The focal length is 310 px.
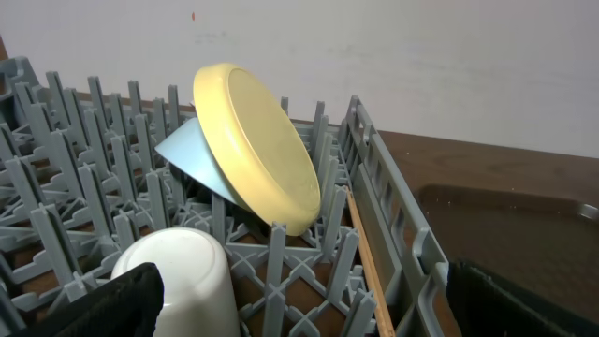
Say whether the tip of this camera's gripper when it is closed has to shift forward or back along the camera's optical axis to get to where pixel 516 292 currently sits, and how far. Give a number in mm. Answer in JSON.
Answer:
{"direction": "back", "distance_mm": 27}

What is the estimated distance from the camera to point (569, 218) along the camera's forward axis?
43.6cm

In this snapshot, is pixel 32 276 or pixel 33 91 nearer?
pixel 32 276

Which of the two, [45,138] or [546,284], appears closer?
[546,284]

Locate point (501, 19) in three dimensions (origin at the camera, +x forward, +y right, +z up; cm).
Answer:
(51.5, 34.1, 25.7)

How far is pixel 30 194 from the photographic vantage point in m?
0.258

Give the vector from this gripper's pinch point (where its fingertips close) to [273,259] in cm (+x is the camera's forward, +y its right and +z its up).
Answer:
(13.2, -2.0, -3.4)

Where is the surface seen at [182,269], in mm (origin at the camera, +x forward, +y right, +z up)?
(159, -63, -53)

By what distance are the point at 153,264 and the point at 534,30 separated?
0.679 m

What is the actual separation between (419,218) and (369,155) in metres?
0.142

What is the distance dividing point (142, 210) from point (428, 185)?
0.368 m

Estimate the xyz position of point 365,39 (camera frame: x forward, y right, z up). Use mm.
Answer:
(536, 113, 229)

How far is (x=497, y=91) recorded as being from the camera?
22.77 inches

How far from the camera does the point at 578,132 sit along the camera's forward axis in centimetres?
61.9

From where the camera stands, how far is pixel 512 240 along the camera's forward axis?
1.244 feet

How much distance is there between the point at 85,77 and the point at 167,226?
1.528 feet

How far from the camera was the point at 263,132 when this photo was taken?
10.38 inches

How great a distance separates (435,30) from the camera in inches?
20.72

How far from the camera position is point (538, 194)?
19.19 inches

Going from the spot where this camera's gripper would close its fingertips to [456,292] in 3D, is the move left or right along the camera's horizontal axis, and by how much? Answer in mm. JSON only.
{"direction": "right", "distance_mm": 45}

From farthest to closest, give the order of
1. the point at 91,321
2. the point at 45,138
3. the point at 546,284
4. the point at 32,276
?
1. the point at 45,138
2. the point at 546,284
3. the point at 32,276
4. the point at 91,321

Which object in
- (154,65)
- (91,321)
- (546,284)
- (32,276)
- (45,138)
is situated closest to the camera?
(91,321)

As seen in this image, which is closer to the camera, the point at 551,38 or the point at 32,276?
the point at 32,276

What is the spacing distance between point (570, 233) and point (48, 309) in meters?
0.587

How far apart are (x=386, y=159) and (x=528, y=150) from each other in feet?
1.699

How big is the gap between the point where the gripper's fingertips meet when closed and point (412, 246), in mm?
160

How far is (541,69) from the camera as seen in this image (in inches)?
21.91
